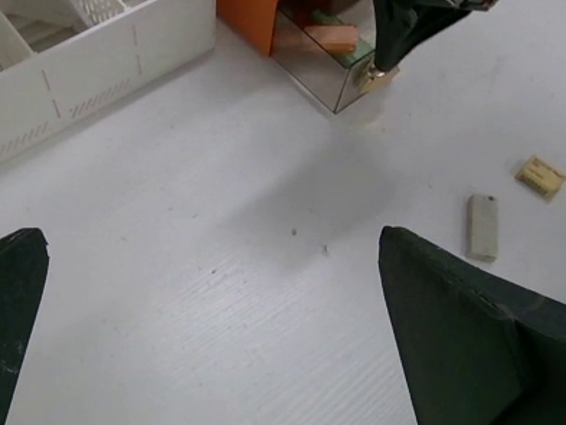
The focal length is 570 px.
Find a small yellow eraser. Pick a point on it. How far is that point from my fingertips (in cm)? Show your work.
Where the fingertips would meet: pixel (208, 239), depth ≈ 14.9 cm
Small yellow eraser: pixel (537, 173), depth ≈ 46.1 cm
Ahead = object depth - fingertip depth = 46.1 - 14.9 = 31.2 cm
Right of the fingertips ≈ 26.0 cm
Down from the fingertips ≈ -2.0 cm
Distance = √(ahead² + right² + down²) = √(31.2² + 26.0² + (-2.0)²) = 40.7 cm
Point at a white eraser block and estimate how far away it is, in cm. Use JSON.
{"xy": [483, 206], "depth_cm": 44.5}
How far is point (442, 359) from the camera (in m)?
0.106
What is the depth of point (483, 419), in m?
0.089
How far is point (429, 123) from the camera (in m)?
0.498
